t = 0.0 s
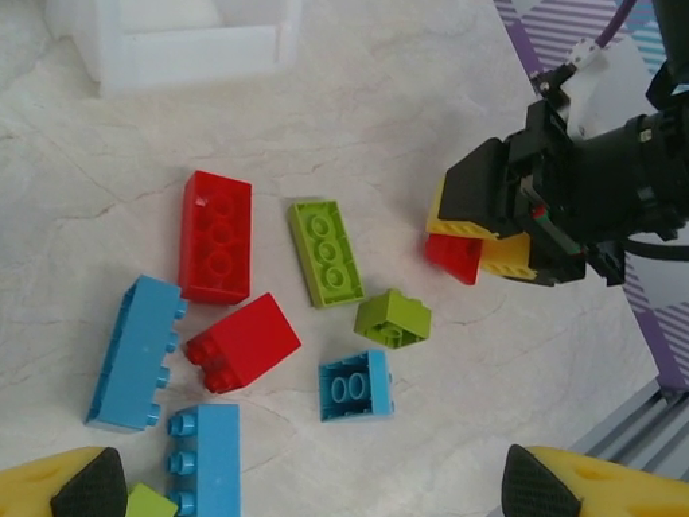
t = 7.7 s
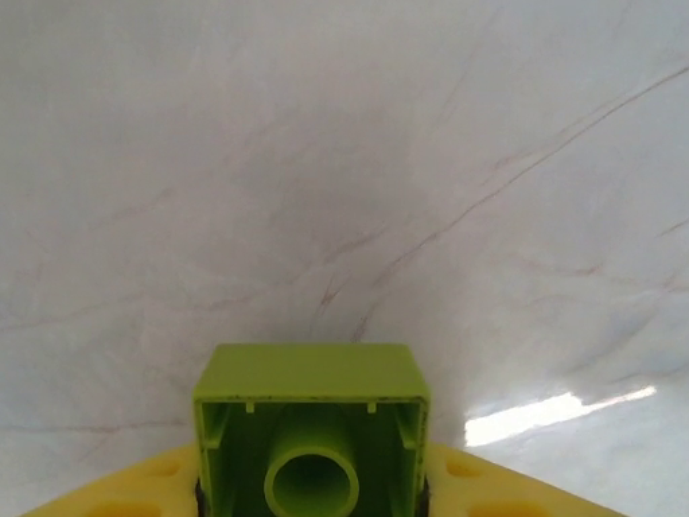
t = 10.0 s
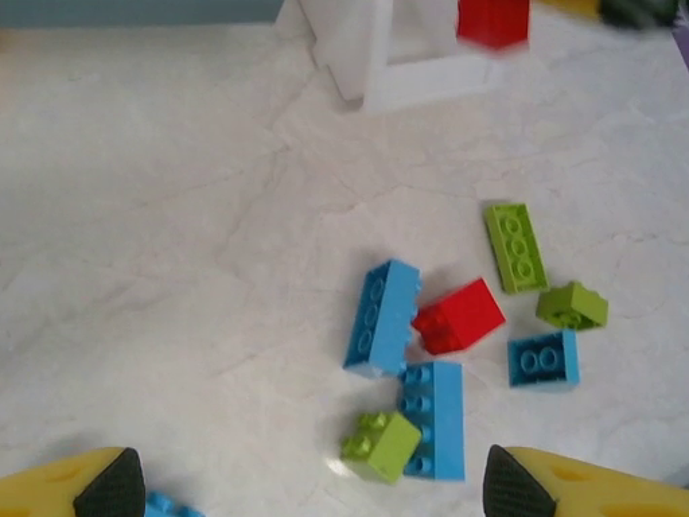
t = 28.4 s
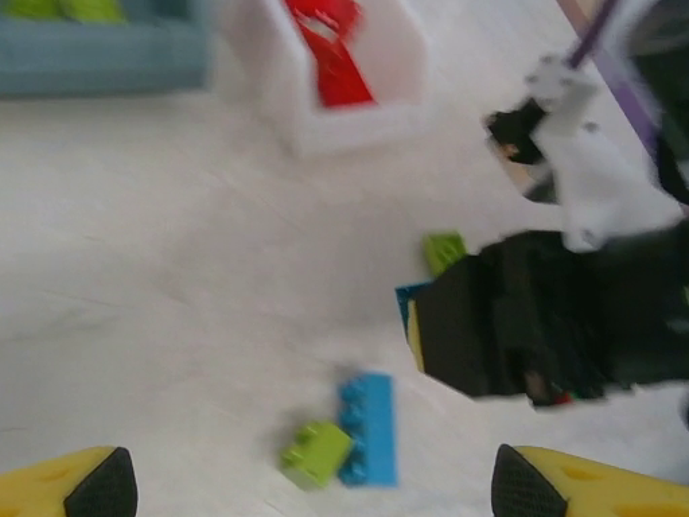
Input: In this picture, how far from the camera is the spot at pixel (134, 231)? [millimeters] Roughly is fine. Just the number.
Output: 323
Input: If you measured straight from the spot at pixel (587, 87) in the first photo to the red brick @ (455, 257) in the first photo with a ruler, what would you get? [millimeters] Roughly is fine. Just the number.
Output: 130
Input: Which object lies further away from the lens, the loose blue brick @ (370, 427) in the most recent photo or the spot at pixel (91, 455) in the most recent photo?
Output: loose blue brick @ (370, 427) in the most recent photo
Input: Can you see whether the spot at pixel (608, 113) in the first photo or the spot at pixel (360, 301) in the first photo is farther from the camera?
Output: spot at pixel (608, 113) in the first photo
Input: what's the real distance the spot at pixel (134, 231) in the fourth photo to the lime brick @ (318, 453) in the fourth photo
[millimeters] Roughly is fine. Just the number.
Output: 175
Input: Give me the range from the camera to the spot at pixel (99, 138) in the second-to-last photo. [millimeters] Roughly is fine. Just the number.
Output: 279
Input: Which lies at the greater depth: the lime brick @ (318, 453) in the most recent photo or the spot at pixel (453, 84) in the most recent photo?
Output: spot at pixel (453, 84) in the most recent photo
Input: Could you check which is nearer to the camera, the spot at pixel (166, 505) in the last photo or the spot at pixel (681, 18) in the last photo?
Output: spot at pixel (681, 18) in the last photo
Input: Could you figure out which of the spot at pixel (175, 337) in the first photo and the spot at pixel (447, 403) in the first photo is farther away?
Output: spot at pixel (447, 403) in the first photo
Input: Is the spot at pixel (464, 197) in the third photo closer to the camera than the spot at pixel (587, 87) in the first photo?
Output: No
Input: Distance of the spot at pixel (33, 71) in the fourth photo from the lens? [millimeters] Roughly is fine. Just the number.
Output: 296
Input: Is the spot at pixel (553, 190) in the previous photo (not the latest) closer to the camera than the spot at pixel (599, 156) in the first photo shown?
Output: No
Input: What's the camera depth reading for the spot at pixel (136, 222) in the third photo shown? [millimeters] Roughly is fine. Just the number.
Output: 275
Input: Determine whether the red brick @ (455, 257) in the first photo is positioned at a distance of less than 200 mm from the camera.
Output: No
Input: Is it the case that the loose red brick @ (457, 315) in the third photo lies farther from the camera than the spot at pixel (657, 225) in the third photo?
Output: No
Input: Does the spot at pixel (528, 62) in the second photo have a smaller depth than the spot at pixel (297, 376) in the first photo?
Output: Yes
